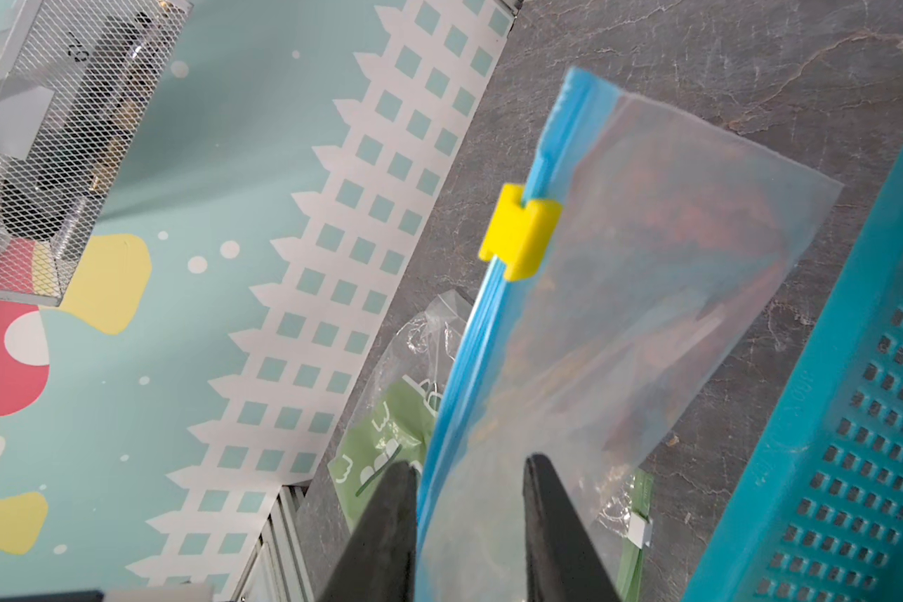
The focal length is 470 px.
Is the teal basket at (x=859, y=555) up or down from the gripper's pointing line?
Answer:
down
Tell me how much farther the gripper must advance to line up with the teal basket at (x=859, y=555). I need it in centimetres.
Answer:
6.0
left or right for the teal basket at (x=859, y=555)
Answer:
right
